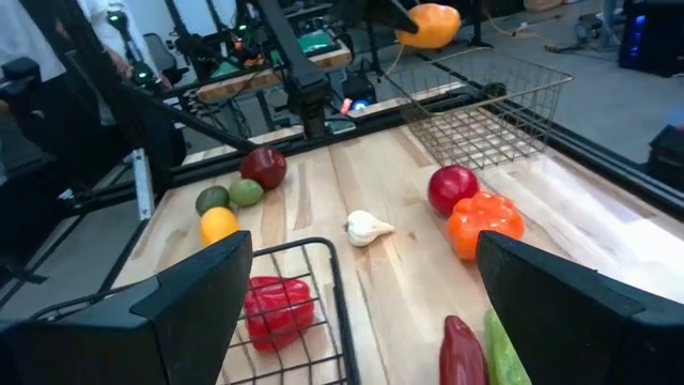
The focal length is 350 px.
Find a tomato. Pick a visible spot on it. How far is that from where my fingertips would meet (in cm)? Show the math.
Where the fingertips would meet: pixel (373, 248), depth: about 10.9 cm
Tomato: pixel (454, 185), depth: about 44.5 cm
Forward = object depth - fingertip depth = 44.5 - 10.9 = 33.6 cm
Right of the fingertips: about 13.7 cm
Down from the fingertips: about -2.3 cm
Distance = sqrt(forward^2 + right^2 + down^2) = sqrt(33.6^2 + 13.7^2 + (-2.3)^2) = 36.4 cm
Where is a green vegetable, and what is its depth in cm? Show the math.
Pixel: (246, 191)
Opposite edges: (231, 198), (260, 187)
Apparent span = sqrt((260 - 231)^2 + (198 - 187)^2) = 31 px
True span: about 5.4 cm
Distance from the camera = focal length * true span / apparent span = 350 * 5.4 / 31 = 61.0 cm
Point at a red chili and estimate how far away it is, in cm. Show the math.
Pixel: (462, 357)
Opposite edges: (440, 350), (481, 350)
Apparent span = 481 - 440 = 41 px
True span: about 3.2 cm
Distance from the camera = focal length * true span / apparent span = 350 * 3.2 / 41 = 27.3 cm
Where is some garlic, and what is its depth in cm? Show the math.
Pixel: (364, 228)
Opposite edges: (359, 210), (374, 239)
Apparent span = sqrt((374 - 359)^2 + (239 - 210)^2) = 33 px
True span: about 4.2 cm
Distance from the camera = focal length * true span / apparent span = 350 * 4.2 / 33 = 44.5 cm
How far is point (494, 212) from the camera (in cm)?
36.9
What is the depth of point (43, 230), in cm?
251.3
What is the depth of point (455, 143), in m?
0.640
